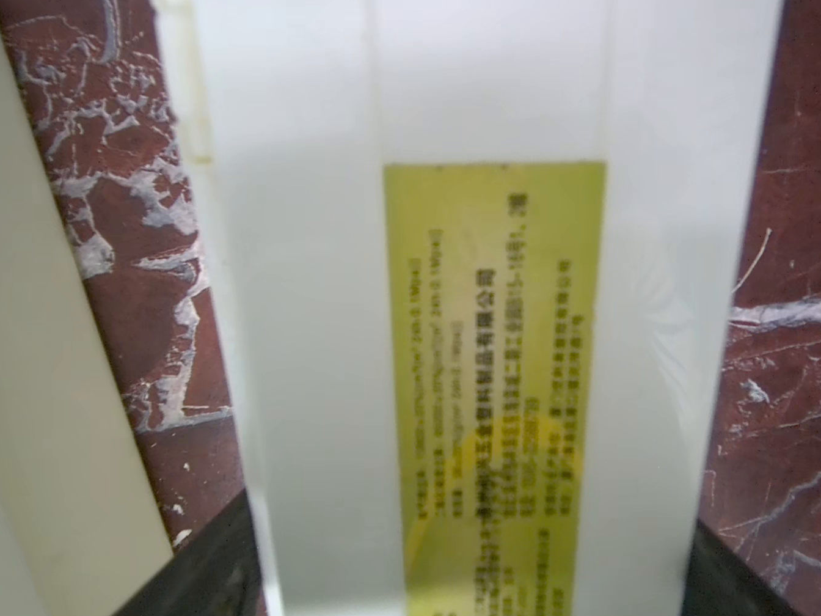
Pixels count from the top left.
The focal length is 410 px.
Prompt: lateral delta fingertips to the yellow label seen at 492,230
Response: 0.5 cm to the right

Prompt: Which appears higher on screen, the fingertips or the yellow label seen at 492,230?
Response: the yellow label seen at 492,230

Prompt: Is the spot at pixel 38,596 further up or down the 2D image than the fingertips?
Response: down

